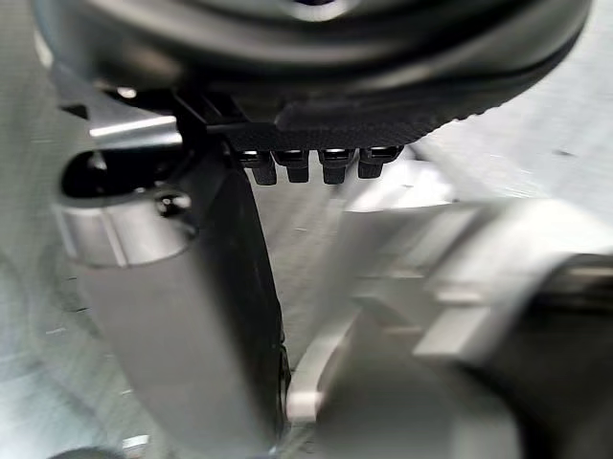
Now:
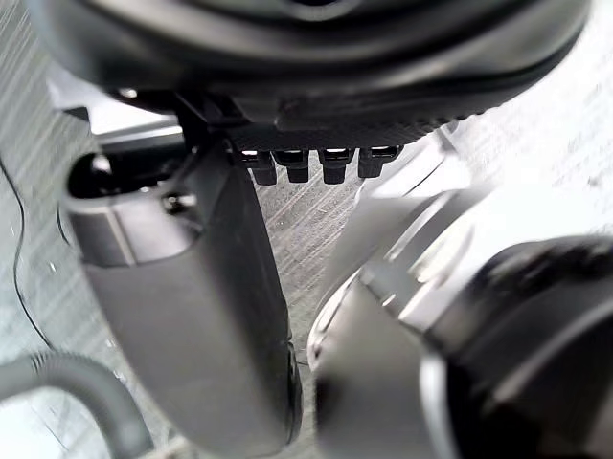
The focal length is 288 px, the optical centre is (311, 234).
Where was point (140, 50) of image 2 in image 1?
on the gripper
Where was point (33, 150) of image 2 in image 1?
[5, 238]
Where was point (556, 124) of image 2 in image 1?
hidden
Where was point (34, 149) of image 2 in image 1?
[7, 237]
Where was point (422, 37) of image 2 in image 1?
on the gripper
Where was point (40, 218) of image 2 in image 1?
[34, 300]
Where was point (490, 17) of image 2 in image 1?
on the gripper
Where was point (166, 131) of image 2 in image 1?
moved
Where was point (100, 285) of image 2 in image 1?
on the gripper
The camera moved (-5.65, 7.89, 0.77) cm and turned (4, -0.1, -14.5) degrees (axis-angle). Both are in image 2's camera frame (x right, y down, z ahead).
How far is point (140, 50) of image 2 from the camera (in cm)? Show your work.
Match in image 1: it moves with the camera, so can't triangulate
Depth: about 3.9 cm
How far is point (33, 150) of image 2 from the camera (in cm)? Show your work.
Match in image 1: (5, 238)
Lens distortion: small
With the camera's turn undone = (5, 238) rotated by (-4, 0.1, 14.5) degrees = (14, 182)
Parallax in y = 182 - 150 = 32 px
Pixels from centre = 182 - 234 = -52 px
Depth = (focal length * move down - pixels from centre * move ahead) / parallax = (288 * 7.89 - (-52) * 0.77) / 32 = (2272.32 - (-40.04)) / 32 = 2312.36 / 32 = 72.3 cm
